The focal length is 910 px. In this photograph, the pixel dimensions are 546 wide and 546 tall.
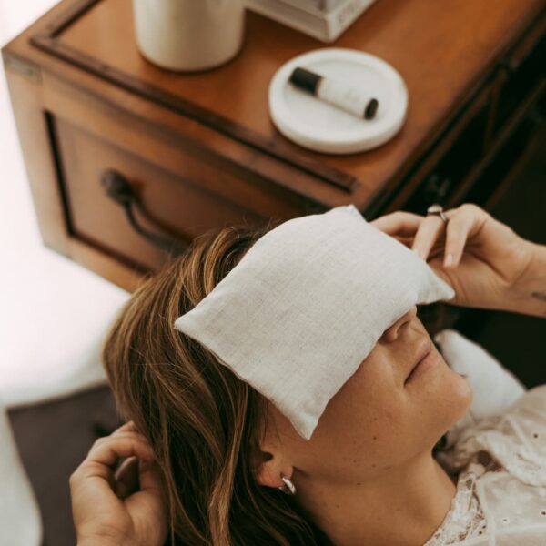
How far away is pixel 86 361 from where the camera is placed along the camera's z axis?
4.74 ft

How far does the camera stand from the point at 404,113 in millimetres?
1002

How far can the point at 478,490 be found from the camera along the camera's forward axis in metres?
0.93

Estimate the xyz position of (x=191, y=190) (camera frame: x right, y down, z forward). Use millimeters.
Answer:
(-97, -98, 1075)

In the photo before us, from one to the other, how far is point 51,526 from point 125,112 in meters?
0.70

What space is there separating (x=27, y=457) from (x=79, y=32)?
705mm

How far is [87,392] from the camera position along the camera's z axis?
5.01ft

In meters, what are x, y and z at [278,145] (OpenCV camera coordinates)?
(0.01, -0.14, 0.99)

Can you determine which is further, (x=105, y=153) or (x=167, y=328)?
(x=105, y=153)

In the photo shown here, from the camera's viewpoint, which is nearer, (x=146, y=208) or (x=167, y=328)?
(x=167, y=328)

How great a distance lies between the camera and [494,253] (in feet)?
3.33

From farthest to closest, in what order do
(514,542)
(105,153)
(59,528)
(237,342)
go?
(59,528)
(105,153)
(514,542)
(237,342)

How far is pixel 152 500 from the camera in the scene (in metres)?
0.90

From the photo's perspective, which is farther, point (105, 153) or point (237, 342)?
point (105, 153)

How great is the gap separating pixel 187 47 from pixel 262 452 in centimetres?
47

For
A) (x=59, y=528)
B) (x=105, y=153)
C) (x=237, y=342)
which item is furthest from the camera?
(x=59, y=528)

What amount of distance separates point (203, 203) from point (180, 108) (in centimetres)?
12

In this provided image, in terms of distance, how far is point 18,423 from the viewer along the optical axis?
1.49m

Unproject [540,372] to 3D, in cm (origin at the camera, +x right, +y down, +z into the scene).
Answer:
(42, 16, 143)

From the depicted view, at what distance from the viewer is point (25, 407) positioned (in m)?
1.50

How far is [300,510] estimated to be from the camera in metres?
0.92

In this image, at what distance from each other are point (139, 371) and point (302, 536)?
25 cm

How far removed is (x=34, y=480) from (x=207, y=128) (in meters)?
0.71
